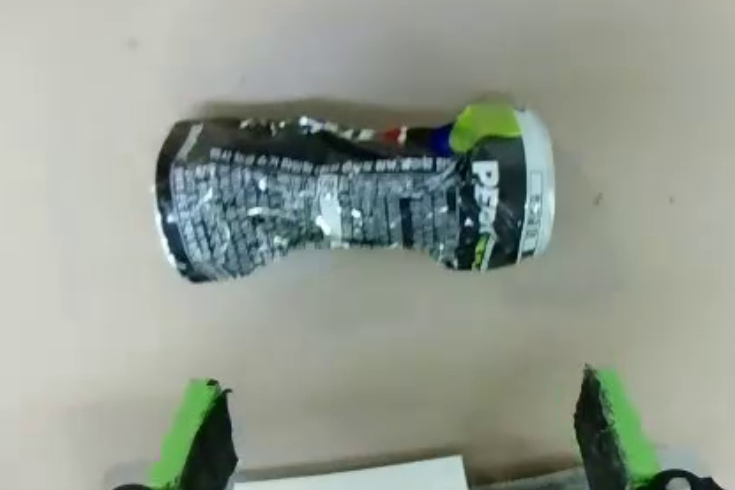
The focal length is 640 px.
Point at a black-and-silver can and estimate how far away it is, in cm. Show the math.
Location: (354, 199)
Edge pixels: (156, 205), (553, 183)
Size in pixels = √((553 - 156)² + (205 - 183)²) = 398 px
Real size ≈ 12.6 cm
Distance from the camera = focal length × real size / size in pixels = 640 × 12.6 / 398 = 20.3 cm
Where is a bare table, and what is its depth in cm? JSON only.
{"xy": [36, 48], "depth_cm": 22.9}
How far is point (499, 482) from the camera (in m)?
0.30
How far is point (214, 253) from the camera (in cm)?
20.2
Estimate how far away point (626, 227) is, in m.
0.26
